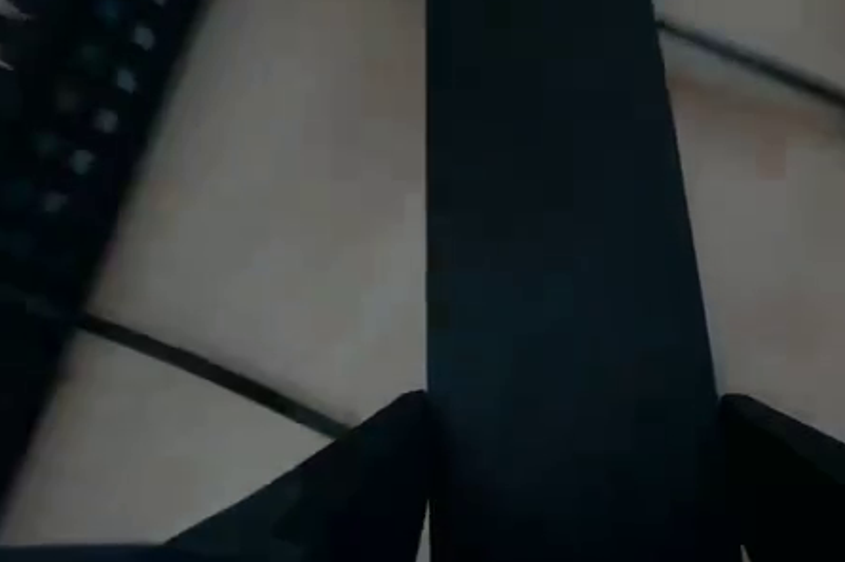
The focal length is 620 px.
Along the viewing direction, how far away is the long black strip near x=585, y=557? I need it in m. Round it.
roughly 0.09m

